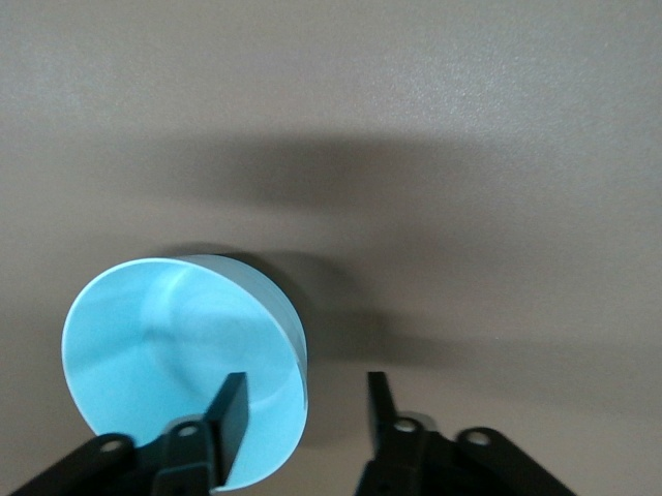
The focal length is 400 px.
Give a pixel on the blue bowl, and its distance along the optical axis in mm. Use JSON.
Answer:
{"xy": [176, 350], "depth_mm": 228}

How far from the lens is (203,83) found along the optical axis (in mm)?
190

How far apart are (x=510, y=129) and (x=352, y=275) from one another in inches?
3.85

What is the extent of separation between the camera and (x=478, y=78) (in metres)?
0.168

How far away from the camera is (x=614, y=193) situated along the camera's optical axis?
169 mm

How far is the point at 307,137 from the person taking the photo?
7.39 inches

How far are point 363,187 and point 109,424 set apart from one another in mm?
176

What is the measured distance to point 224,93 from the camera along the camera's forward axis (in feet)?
0.620

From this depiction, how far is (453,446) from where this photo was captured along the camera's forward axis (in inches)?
4.45

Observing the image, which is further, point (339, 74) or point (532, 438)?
point (532, 438)

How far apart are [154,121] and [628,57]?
0.210 m

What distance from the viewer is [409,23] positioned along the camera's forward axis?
0.166m

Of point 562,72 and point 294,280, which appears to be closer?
point 562,72

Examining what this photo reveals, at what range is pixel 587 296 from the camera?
0.600 ft

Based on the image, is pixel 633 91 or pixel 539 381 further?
pixel 539 381

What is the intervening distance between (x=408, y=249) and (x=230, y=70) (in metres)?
0.119

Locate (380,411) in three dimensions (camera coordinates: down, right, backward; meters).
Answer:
(0.052, 0.015, -0.129)

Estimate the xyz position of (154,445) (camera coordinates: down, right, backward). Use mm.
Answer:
(56, -51, -113)
